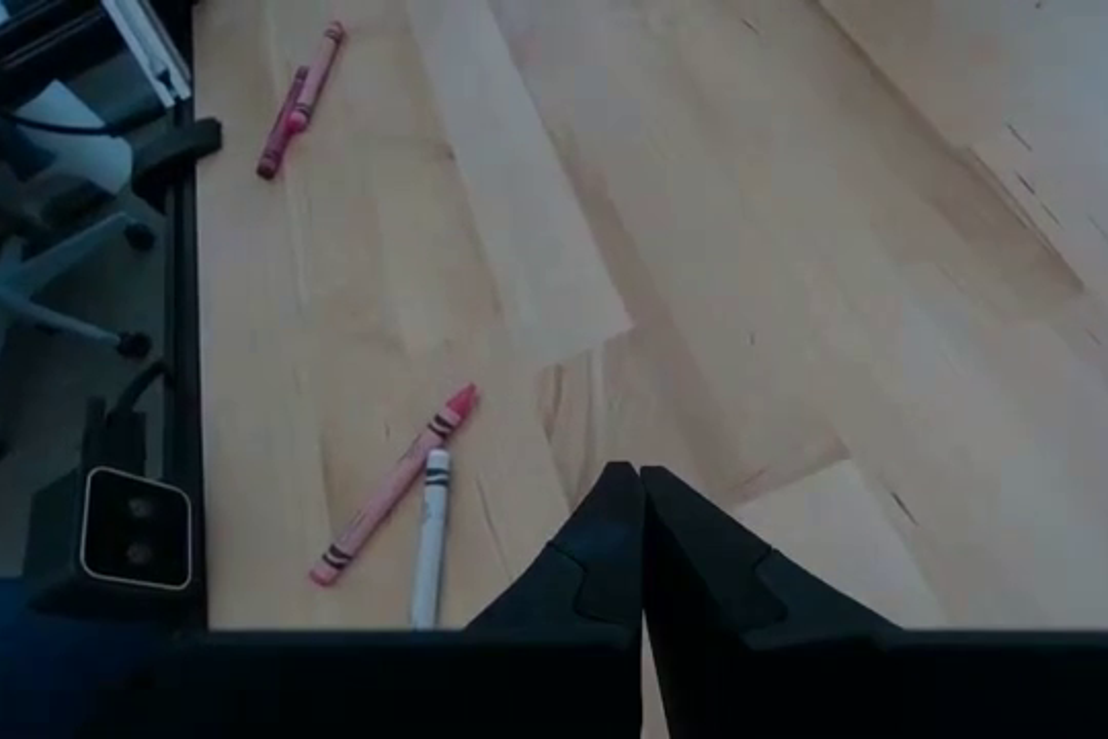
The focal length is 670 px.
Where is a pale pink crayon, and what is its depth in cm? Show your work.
Location: (343, 547)
Opposite edges: (317, 581), (474, 386)
Size in the image = √((474 − 317)² + (581 − 386)²) = 250 px
Actual size ≈ 9.2 cm
Depth = focal length × actual size ÷ size in the image = 670 × 9.2 ÷ 250 = 24.7 cm
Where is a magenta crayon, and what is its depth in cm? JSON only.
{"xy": [302, 111], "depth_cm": 37.7}
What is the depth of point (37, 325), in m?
1.721
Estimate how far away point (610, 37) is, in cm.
33.8
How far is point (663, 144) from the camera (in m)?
0.296
